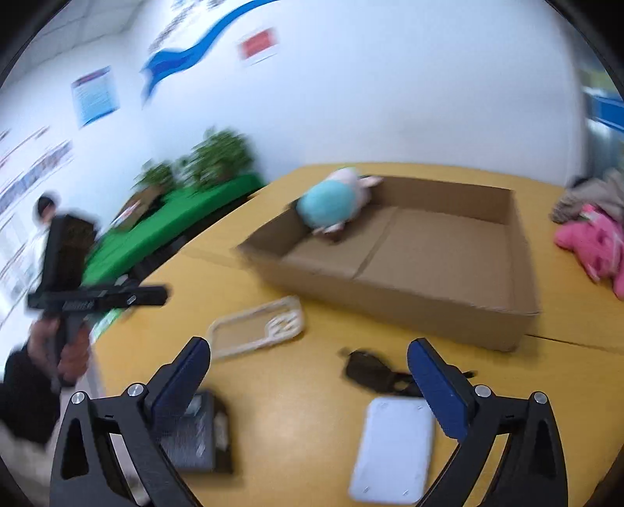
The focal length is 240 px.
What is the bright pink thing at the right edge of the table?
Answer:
It looks like a pink stuffed toy.
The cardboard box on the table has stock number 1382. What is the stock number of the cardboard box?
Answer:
Stock number 1382.
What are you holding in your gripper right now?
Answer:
I'm not holding anything; my gripper is open and empty.
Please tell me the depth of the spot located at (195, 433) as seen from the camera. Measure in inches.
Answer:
7.4
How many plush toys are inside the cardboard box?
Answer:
There is one plush toy inside the cardboard box.
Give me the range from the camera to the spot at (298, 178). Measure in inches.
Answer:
38.9
